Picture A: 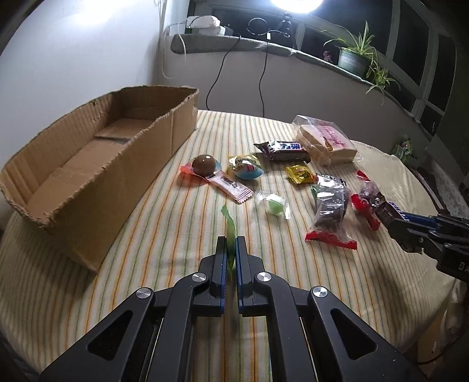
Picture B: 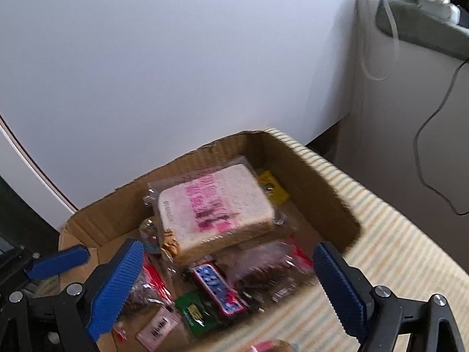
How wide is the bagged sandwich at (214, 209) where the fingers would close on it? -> Probably around 101 millimeters.
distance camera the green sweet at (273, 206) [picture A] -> Depth: 162 millimeters.
